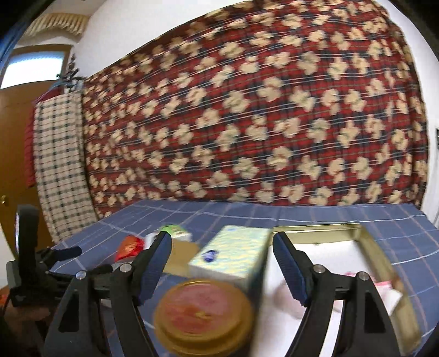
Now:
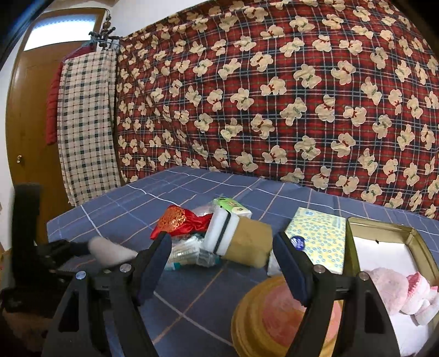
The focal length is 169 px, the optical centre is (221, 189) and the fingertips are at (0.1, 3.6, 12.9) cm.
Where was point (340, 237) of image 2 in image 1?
[254, 247]
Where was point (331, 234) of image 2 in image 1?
[244, 245]
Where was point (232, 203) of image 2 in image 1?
[175, 229]
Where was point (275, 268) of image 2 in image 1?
[198, 276]
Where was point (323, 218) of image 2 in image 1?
[242, 232]
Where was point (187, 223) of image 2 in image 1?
[137, 248]
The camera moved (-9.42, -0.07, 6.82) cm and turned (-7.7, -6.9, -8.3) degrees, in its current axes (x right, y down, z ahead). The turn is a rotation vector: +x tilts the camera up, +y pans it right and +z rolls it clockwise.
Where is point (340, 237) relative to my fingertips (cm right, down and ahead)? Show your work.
Match in image 1: (254, 247)
Lens distortion: too large to triangulate
Depth: about 18.5 cm
Right of the camera: about 16.5 cm
Down from the camera: about 6.7 cm
Offset = (right, down, depth) - fingertips = (16.5, 6.7, 18.5) - (0.1, 3.6, 12.9) = (16.4, 3.1, 5.6) cm
Would closing now pinch that exact spot? no
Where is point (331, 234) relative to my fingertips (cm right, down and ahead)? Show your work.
Match in image 1: (244, 245)
Lens distortion: too large to triangulate
Depth: about 19.2 cm
Right of the camera: about 15.2 cm
Down from the camera: about 6.2 cm
Offset = (right, down, depth) - fingertips = (15.2, 6.2, 19.2) - (0.1, 3.6, 12.9) = (15.1, 2.6, 6.3) cm
Would closing now pinch that exact spot? no
